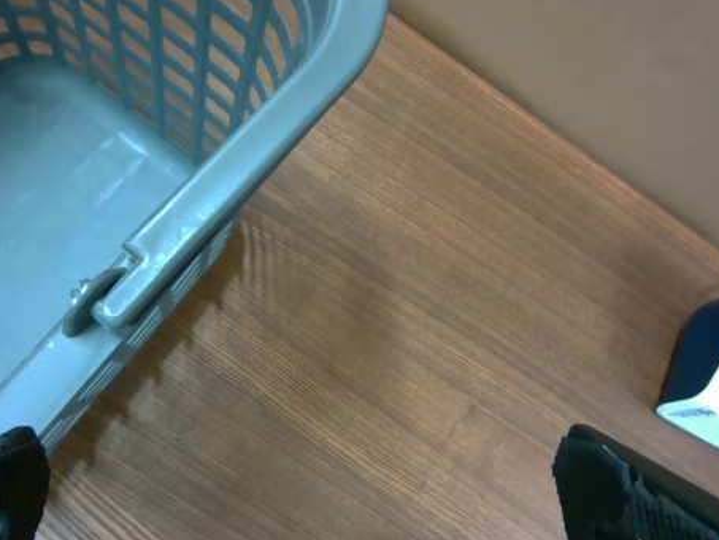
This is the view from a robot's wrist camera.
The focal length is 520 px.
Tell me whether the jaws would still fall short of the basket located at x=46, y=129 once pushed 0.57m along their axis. No
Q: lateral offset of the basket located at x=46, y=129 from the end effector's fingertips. 0.204m left
